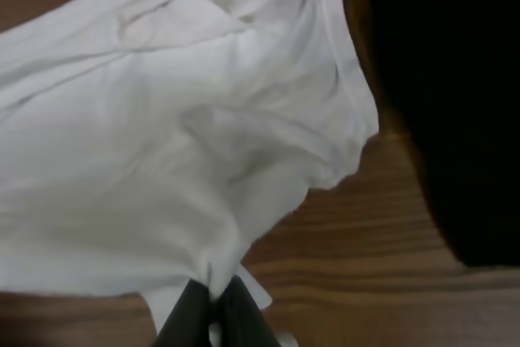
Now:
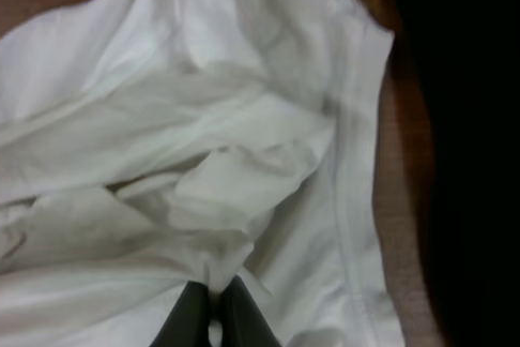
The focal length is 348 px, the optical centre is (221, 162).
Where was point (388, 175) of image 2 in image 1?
[346, 17]
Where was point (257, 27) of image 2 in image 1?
out of view
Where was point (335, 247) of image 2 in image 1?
[317, 55]
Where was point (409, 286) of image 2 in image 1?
[365, 78]
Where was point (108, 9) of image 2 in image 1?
out of view
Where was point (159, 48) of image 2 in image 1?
out of view
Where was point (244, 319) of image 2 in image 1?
on the gripper
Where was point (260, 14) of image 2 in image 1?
out of view
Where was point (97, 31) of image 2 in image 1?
out of view
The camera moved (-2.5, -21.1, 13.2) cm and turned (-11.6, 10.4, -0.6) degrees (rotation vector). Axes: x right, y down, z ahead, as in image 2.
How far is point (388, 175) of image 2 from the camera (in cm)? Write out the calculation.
Same point in image 1: (346, 17)
Lens distortion: small
Without the rotation = (346, 17) rotated by (11.6, -10.4, 0.6) degrees = (290, -63)
Parallax in y = -63 - 175 = -238 px
Pixels from centre = -63 - 162 = -225 px
Depth = (focal length * move down - pixels from centre * move ahead) / parallax = (348 * (-21.1) - (-225) * 13.2) / (-238) = (-7342.8 - (-2970)) / (-238) = -4372.8 / (-238) = 18.4 cm
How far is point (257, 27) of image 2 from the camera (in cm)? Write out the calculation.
Same point in image 1: out of view, so can't triangulate
Depth: about 16.6 cm
